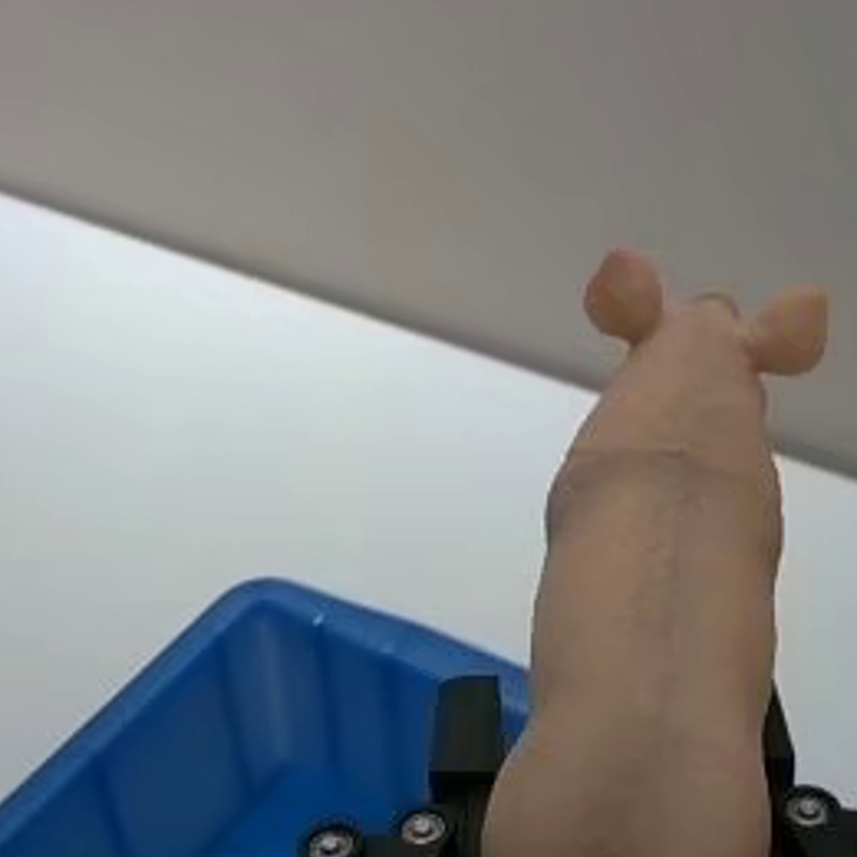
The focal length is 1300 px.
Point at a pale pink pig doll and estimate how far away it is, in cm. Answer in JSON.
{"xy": [627, 819], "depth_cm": 13.0}
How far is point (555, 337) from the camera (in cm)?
57.7
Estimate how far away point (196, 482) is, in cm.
50.9
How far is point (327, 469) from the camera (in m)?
0.518
